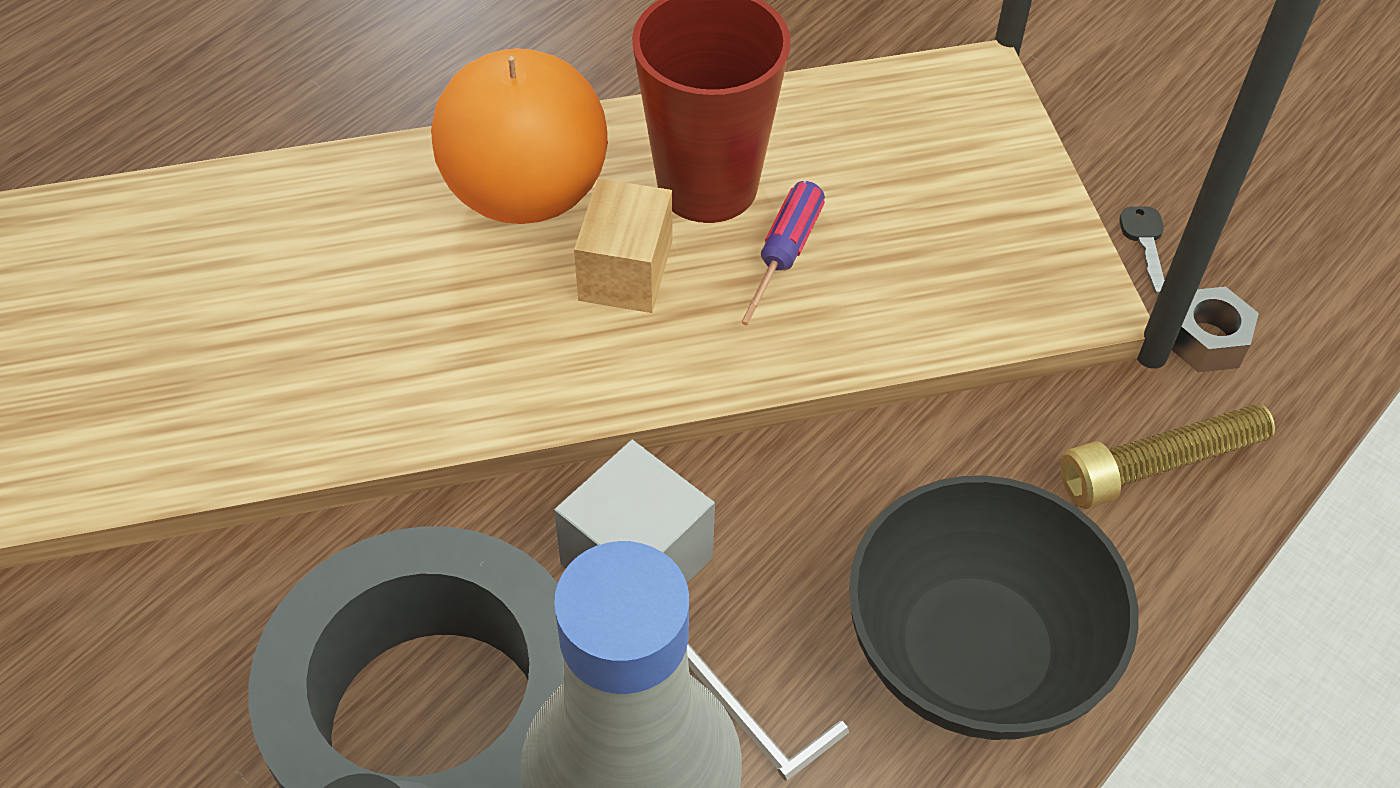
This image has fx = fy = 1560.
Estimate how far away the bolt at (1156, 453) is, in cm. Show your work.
True span ≈ 9.0 cm
Opposite edges: (1063, 483), (1272, 417)
Span in the image = √((1272 − 1063)² + (483 − 417)²) = 219 px
Depth = focal length × true span ÷ span in the image = 1560 × 9.0 ÷ 219 = 64.1 cm
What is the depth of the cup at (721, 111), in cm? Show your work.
True span ≈ 5.5 cm
Opposite edges: (644, 111), (775, 111)
Span in the image = 775 − 644 = 131 px
Depth = focal length × true span ÷ span in the image = 1560 × 5.5 ÷ 131 = 65.5 cm
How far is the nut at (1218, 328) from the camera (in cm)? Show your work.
True span ≈ 3.8 cm
Opposite edges: (1200, 371), (1233, 293)
Span in the image = √((1233 − 1200)² + (371 − 293)²) = 85 px
Depth = focal length × true span ÷ span in the image = 1560 × 3.8 ÷ 85 = 69.7 cm
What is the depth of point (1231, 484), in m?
0.642
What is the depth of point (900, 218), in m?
0.705
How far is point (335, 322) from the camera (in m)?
0.667
